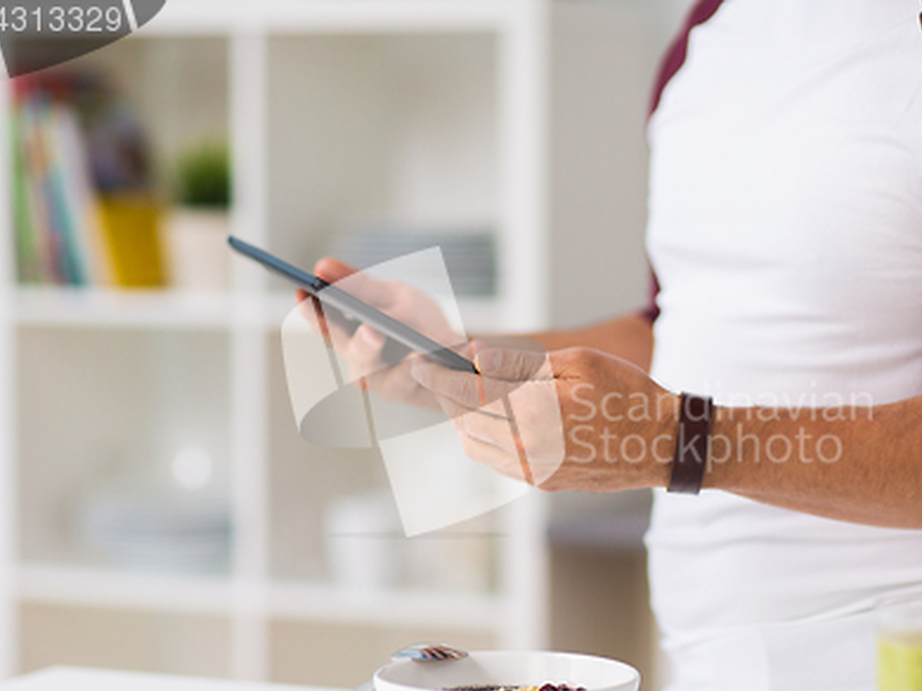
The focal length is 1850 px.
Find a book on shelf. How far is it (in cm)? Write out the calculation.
Pixel: (81, 188)
Edges: (50, 76), (107, 285)
Span in pixels = sqrt((107 - 50)**2 + (285 - 76)**2) = 217 px
Physical span ~ 30.7 cm
Distance = focal length * physical span / span in pixels = 1850 * 30.7 / 217 = 261.7 cm
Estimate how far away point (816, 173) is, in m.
1.415
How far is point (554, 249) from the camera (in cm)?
241.3
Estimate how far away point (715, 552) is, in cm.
147.2
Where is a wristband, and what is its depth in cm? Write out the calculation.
Pixel: (691, 443)
Edges: (684, 491), (698, 396)
Span in pixels = sqrt((698 - 684)**2 + (491 - 396)**2) = 96 px
Physical span ~ 6.2 cm
Distance = focal length * physical span / span in pixels = 1850 * 6.2 / 96 = 119.5 cm
